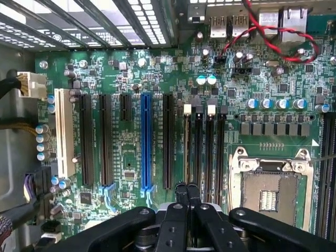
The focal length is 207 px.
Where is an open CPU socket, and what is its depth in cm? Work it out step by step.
Position in the image: (273, 191)
Edge pixels: (229, 186), (312, 190)
Size in pixels = sqrt((312 - 229)**2 + (190 - 186)**2) = 83 px
Actual size ~ 7.6 cm
Distance from the camera = focal length * actual size / size in pixels = 207 * 7.6 / 83 = 19.0 cm
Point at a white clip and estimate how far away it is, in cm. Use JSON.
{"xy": [187, 109], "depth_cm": 17.7}
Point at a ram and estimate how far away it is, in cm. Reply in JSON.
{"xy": [187, 152], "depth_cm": 19.4}
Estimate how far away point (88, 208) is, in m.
0.216
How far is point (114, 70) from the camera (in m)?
0.199
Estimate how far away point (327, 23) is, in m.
0.170
